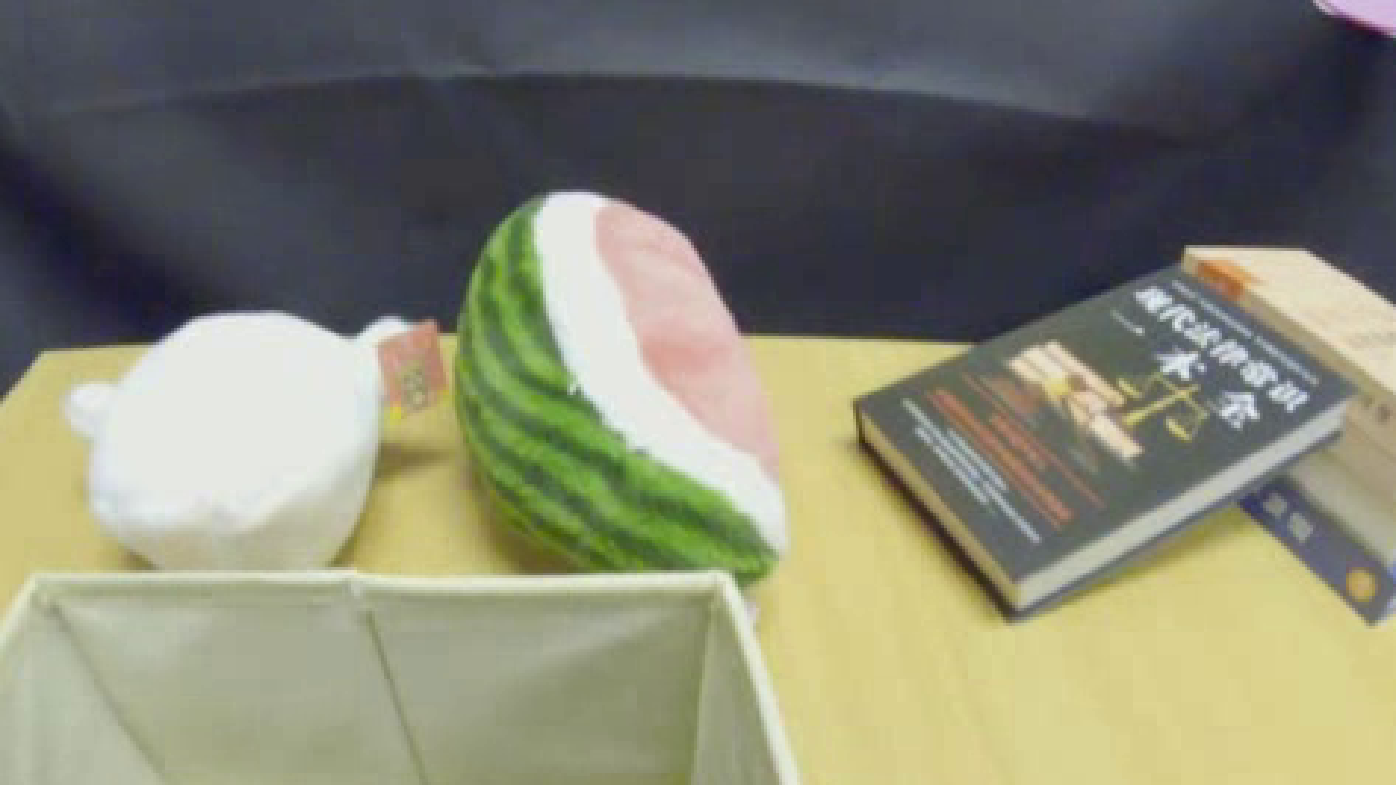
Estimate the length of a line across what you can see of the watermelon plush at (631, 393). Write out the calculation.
Actual size ≈ 13.7 cm
Edges: (466, 444), (748, 359)
Size in the image = √((748 - 466)² + (444 - 359)²) = 295 px
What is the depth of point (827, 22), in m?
0.604
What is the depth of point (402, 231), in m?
0.664
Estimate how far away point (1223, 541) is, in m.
0.540
